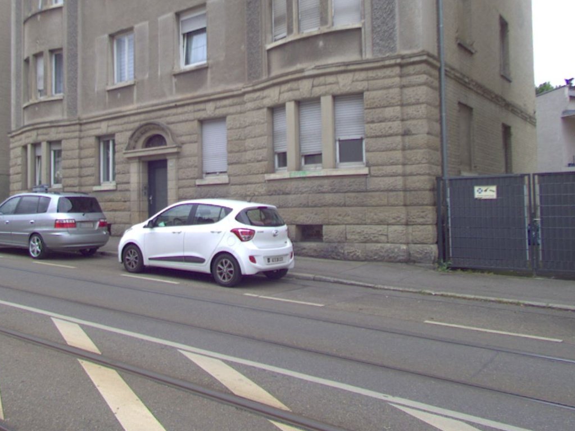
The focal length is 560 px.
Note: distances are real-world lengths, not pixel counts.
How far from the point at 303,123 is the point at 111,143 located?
7543 mm

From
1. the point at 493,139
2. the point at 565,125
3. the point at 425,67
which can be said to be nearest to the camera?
the point at 425,67

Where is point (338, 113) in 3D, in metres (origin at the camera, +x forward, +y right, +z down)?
(12.94, 1.12, -2.25)

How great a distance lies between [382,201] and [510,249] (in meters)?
2.53

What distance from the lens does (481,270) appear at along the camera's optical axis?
1220 cm

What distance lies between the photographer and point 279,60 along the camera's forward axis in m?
13.7

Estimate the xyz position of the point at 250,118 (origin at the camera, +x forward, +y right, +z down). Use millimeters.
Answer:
(14331, -949, -2406)

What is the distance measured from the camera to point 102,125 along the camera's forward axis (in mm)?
17650

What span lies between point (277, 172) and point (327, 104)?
2.17m

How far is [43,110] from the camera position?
18741 mm

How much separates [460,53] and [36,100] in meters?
14.2

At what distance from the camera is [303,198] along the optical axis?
1316 centimetres

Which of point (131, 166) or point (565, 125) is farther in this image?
point (565, 125)

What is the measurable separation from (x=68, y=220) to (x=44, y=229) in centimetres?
61

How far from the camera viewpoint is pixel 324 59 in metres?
12.9

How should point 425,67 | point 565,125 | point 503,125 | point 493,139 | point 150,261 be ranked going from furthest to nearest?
point 565,125
point 503,125
point 493,139
point 425,67
point 150,261

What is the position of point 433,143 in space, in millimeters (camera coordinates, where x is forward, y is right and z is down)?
(12312, 2998, -1489)

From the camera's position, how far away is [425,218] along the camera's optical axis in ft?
40.0

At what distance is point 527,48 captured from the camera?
21.3 meters

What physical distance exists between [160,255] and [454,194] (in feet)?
20.0

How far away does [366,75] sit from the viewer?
12.5m

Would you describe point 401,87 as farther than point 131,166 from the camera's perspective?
No
